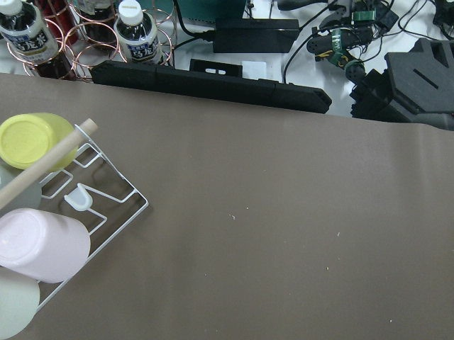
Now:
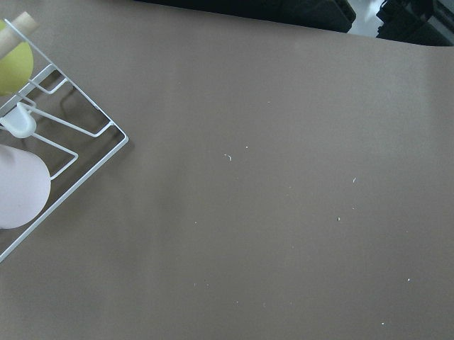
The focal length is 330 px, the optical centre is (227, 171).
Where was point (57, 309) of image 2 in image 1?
out of view
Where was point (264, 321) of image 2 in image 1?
out of view
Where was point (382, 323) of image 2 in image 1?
out of view
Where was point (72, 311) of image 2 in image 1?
out of view
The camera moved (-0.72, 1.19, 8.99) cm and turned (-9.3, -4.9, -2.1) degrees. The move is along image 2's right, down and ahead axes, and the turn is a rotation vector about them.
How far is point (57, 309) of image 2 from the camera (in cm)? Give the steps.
Same point in image 1: out of view, so can't triangulate
Estimated depth ≈ 38.1 cm
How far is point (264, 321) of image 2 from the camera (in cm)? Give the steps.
Same point in image 1: out of view, so can't triangulate
Estimated depth ≈ 38.8 cm
